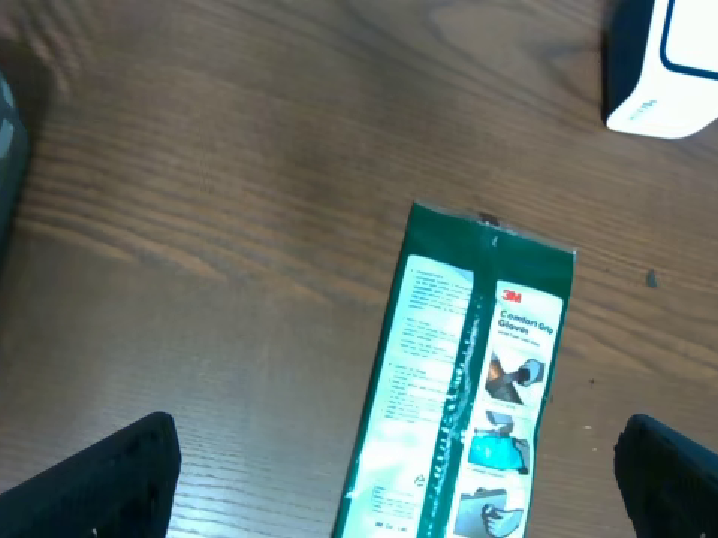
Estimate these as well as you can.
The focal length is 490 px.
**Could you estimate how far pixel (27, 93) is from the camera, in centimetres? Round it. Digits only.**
34

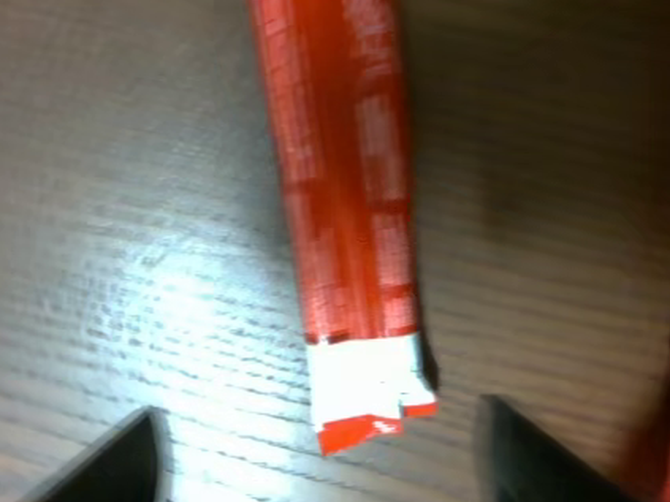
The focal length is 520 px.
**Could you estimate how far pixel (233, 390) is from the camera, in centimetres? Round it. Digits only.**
14

